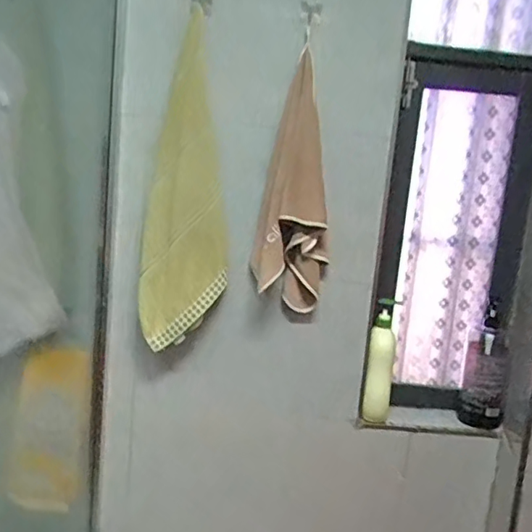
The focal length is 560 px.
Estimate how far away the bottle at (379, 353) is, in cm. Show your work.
Opposite edges: (389, 298), (372, 423)
Actual size: about 28.6 cm
Size in pixels = sqrt((389 - 372)^2 + (423 - 298)^2) = 126 px
Distance = focal length * actual size / size in pixels = 560 * 28.6 / 126 = 127.1 cm
